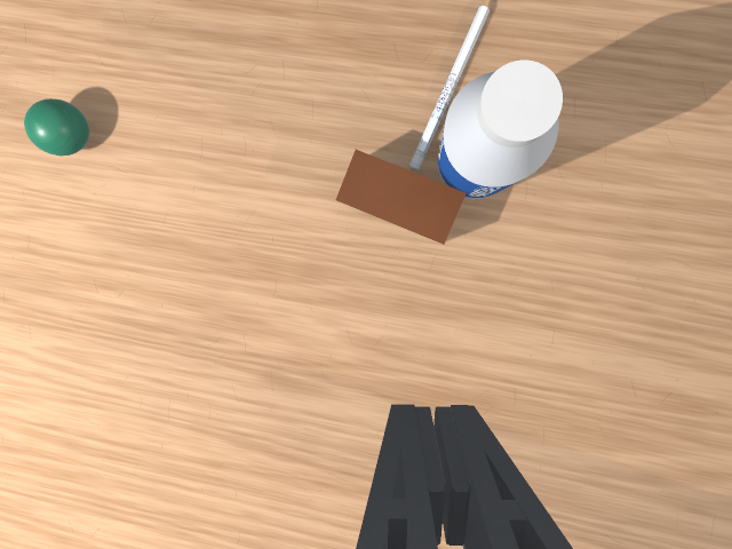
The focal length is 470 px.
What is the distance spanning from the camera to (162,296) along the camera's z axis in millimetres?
365

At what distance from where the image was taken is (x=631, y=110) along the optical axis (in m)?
0.314

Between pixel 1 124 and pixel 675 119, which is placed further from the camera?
pixel 1 124

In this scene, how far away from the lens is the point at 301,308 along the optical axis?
0.353 metres

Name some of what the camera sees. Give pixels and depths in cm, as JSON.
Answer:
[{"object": "pencil", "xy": [451, 85], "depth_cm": 31.9}, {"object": "ball", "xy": [56, 127], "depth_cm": 32.5}, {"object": "block", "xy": [400, 197], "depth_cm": 29.9}, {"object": "bottle", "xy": [504, 122], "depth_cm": 17.9}]

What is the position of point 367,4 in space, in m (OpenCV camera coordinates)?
(0.001, -0.189, 0.328)

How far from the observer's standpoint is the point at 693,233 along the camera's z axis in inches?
12.46

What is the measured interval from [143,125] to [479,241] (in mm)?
266

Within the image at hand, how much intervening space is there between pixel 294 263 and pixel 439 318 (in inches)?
4.52

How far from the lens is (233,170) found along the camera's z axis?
0.350 metres

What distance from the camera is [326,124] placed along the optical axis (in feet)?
1.111

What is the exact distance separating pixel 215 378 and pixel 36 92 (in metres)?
0.261

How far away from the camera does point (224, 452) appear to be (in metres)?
0.371

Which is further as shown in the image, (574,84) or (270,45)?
(270,45)

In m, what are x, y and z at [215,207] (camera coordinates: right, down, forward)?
(-0.113, -0.050, 0.354)

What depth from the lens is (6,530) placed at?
0.401 m

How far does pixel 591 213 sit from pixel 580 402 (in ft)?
0.439
